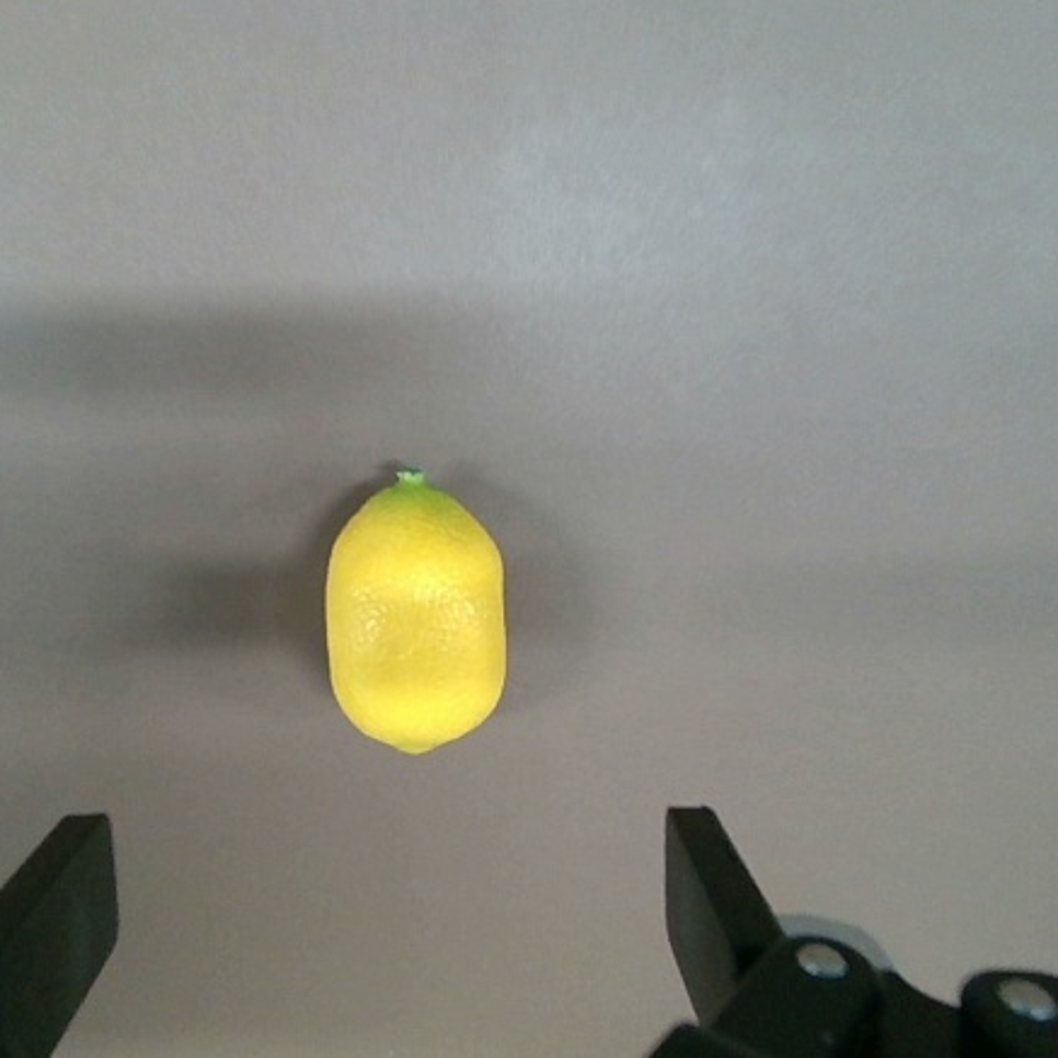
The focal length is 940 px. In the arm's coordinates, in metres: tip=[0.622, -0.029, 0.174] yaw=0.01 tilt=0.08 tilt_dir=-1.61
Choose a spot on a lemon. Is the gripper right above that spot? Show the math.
Lemon: pixel (412, 591)
Where the gripper would land: (415, 605)
Gap right in the picture ≈ 0.000 m
Gap up in the picture ≈ 0.004 m
Picture right, in the arm's axes = (cos(yaw), sin(yaw)) = (cos(0.01), sin(0.01)) = (1.000, 0.010)
Picture up, in the arm's axes = (-sin(yaw), cos(yaw)) = (-0.010, 1.000)
Move = gap right × picture right + gap up × picture up = 0.000 × (1.000, 0.010) + 0.004 × (-0.010, 1.000) = (0.000, 0.004) m
Goal = tip + move = (0.622, -0.029) + (0.000, 0.004) = (0.622, -0.025) m
Distance to move = √(0.000² + 0.004²) = 0.004 m
Lined up (within 0.02 m)? 0.004 < 0.02, so yes
